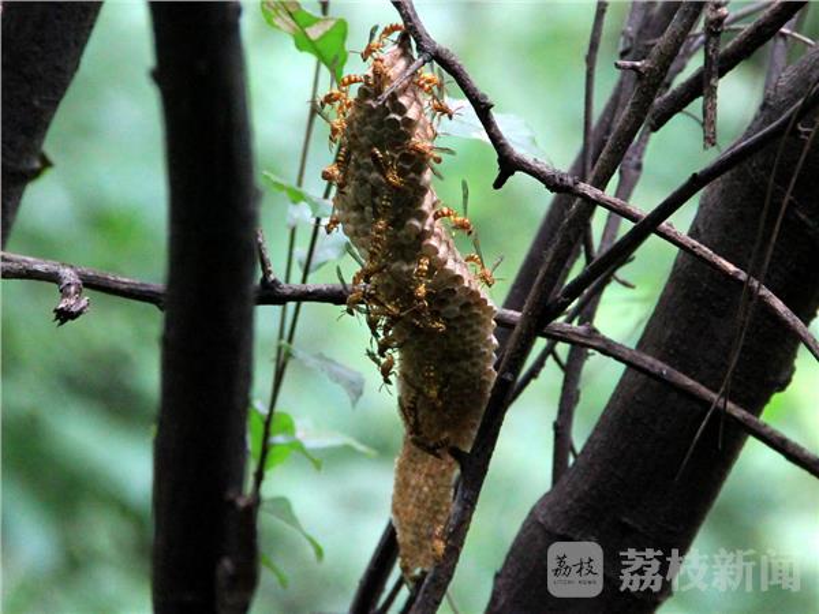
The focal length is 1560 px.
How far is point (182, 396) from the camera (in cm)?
54.4
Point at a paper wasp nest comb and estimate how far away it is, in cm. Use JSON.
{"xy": [412, 284], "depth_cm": 68.5}
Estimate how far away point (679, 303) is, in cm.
85.3
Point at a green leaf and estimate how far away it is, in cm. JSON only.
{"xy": [477, 130], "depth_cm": 76.5}
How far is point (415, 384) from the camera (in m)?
0.726
